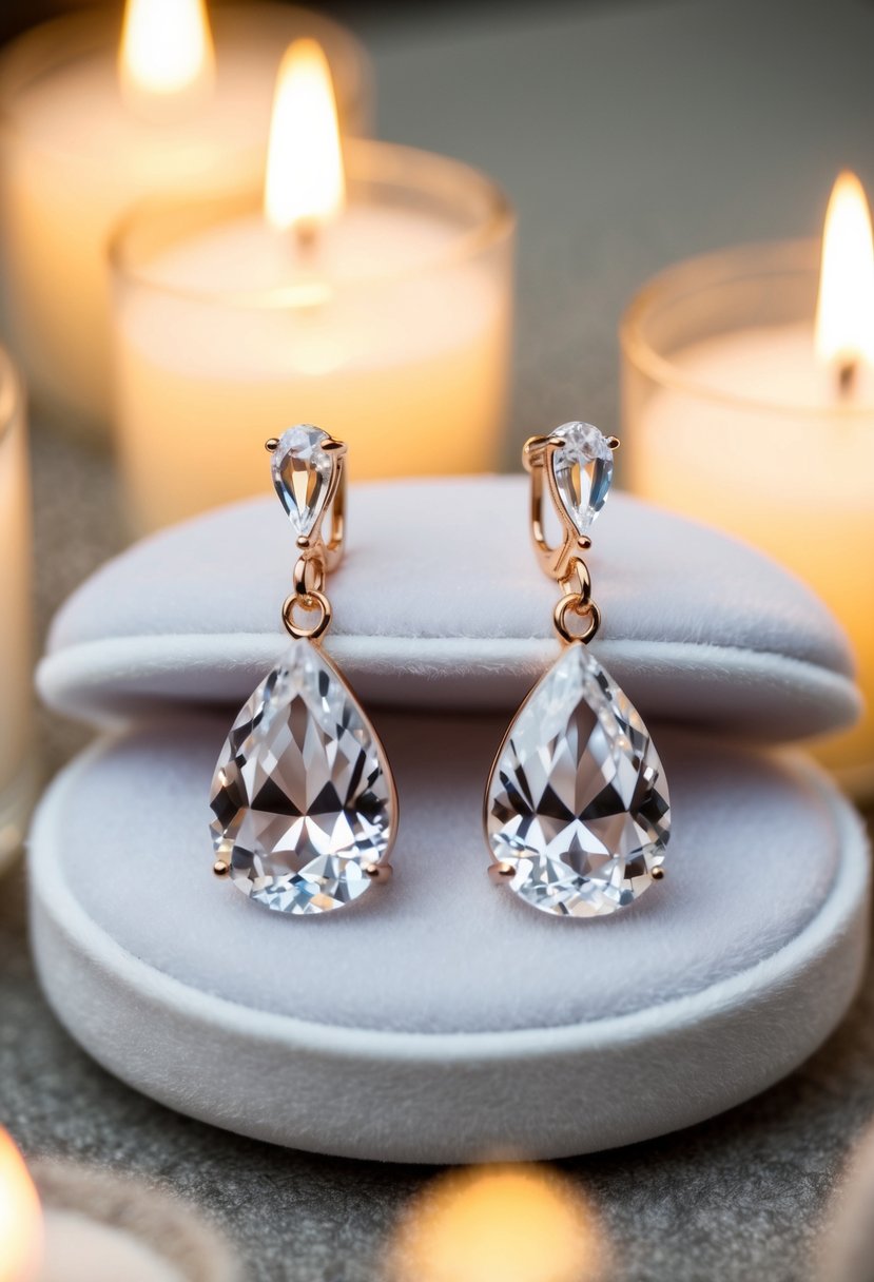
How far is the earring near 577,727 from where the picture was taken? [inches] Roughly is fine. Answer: ~9 inches
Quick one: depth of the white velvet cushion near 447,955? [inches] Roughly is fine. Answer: ~9 inches
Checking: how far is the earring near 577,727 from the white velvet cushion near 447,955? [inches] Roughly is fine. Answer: ~1 inch
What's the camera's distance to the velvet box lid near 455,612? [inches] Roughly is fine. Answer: ~10 inches
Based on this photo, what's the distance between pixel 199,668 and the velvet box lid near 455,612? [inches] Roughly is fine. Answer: ~1 inch
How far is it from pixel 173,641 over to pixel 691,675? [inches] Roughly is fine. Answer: ~2 inches
